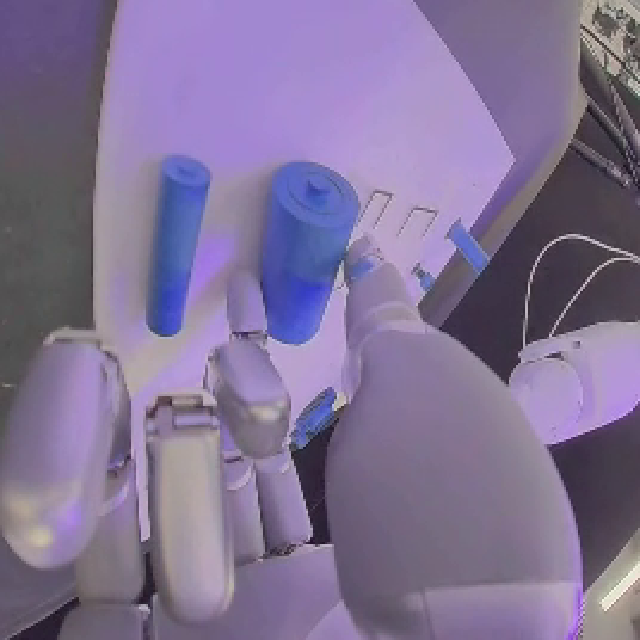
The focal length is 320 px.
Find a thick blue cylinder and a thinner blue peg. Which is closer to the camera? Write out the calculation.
Thick blue cylinder: at (304, 249), depth ≈ 10.9 cm
Thinner blue peg: at (177, 244), depth ≈ 8.4 cm
Comparison: 8.4 < 10.9
Answer: thinner blue peg
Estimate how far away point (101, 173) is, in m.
0.068
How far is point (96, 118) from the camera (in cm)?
6.0
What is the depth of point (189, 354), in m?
0.149
